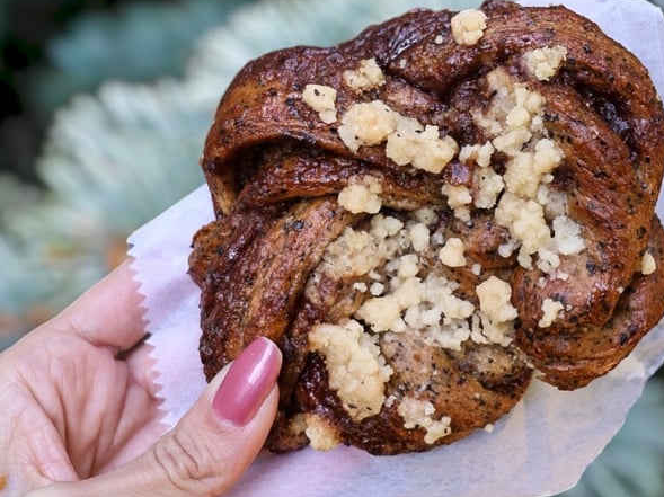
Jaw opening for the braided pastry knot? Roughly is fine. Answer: 10cm, roughly.
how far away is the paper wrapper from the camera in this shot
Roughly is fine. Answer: Looks like 32cm.
